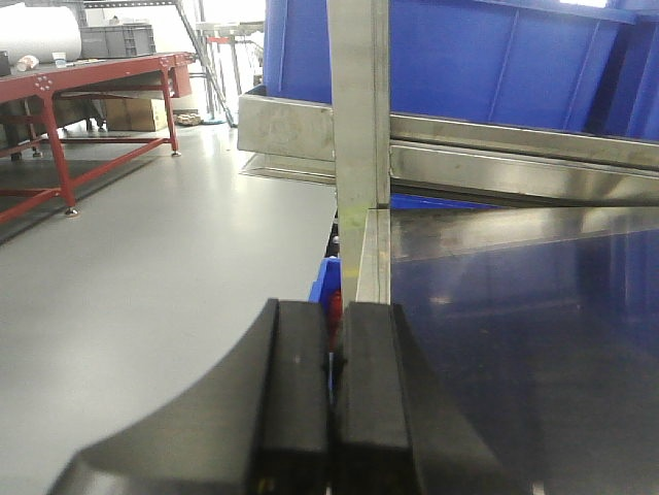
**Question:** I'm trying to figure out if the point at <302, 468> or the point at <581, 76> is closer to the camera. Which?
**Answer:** The point at <302, 468>.

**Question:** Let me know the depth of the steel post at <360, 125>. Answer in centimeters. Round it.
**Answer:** Approximately 57 centimeters.

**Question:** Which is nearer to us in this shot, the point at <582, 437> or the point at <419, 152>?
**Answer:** The point at <582, 437>.

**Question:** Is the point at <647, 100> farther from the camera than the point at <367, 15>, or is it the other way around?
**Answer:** The point at <647, 100>.

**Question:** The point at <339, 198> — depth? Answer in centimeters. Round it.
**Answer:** Approximately 61 centimeters.

